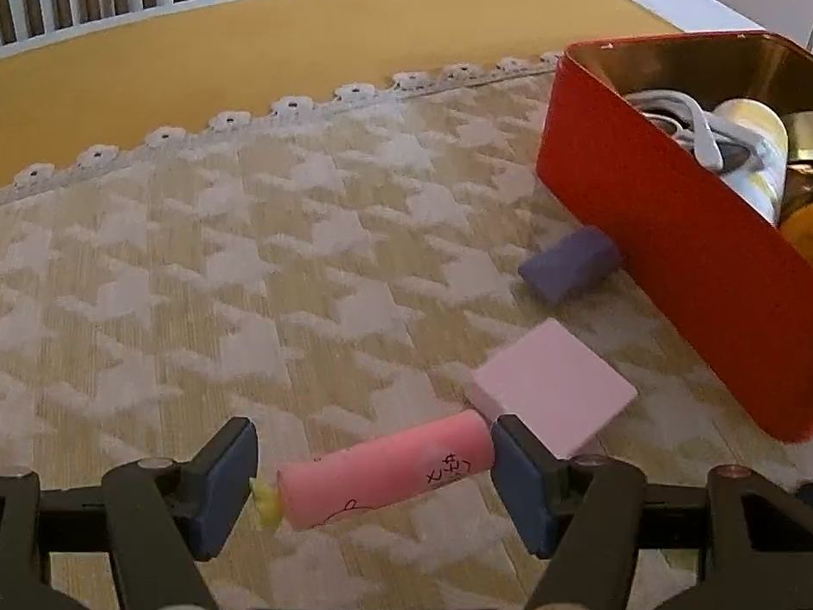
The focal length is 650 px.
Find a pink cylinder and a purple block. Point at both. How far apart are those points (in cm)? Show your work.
Pink cylinder: at (396, 466), depth: about 13.8 cm
Purple block: at (574, 264), depth: about 23.8 cm
Difference in the image plane: about 8.5 cm
Depth difference = 23.8 - 13.8 = 10.0 cm
Total distance = sqrt(difference in the image plane^2 + depth difference^2) = sqrt(8.5^2 + 10.0^2) = 13.1 cm
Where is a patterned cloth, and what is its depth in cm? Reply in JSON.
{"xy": [319, 279], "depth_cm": 25.0}
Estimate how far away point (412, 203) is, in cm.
28.4
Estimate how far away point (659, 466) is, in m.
0.192
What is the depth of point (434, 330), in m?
0.233
